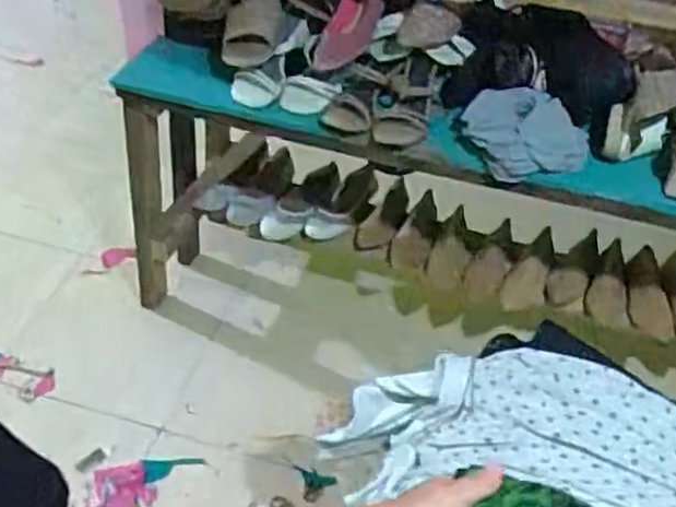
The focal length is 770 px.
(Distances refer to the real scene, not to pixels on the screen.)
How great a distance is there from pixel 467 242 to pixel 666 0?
64.6 cm

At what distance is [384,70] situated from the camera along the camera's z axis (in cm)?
129.8

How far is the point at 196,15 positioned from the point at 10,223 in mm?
928

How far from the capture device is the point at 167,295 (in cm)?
174.7

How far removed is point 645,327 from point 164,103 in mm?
1051

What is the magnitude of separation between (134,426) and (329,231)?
0.548 m

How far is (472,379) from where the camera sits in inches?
37.98

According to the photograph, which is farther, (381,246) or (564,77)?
(381,246)

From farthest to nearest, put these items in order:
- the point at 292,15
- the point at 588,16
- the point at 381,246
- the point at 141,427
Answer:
the point at 381,246, the point at 141,427, the point at 292,15, the point at 588,16

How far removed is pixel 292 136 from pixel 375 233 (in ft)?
1.273

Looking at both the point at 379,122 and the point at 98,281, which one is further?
the point at 98,281

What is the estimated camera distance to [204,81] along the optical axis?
4.376ft

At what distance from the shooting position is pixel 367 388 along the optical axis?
1057 mm

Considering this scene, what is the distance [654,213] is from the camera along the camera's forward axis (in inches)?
47.42

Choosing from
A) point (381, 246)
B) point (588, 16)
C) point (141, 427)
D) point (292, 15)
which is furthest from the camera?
point (381, 246)

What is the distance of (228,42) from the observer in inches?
48.97

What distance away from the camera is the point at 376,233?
1594mm

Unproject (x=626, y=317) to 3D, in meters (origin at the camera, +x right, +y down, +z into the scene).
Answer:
(0.599, 0.133, 1.581)

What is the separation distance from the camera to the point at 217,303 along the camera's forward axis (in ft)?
5.800

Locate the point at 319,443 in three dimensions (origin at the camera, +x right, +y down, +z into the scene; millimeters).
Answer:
(-27, 273, 1107)

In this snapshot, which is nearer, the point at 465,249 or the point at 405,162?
the point at 405,162

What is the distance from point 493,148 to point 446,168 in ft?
0.272

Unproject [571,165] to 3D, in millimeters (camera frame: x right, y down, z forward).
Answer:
(375, -141, 1223)
